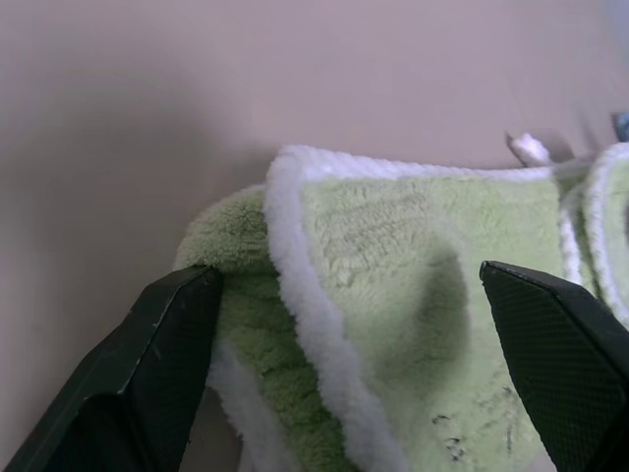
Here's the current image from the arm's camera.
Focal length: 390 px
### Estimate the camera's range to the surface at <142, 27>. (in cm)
~10.1 centimeters.

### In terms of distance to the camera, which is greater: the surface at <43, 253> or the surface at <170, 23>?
The surface at <170, 23>.

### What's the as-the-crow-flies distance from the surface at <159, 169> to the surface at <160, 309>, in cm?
~3.8 centimeters.

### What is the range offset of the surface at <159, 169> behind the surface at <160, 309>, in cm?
~2.3 centimeters.

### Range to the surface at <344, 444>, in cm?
~7.6 centimeters.

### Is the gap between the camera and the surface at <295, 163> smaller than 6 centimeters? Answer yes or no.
No.

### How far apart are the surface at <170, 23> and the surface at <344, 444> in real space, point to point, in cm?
~11.5 centimeters.

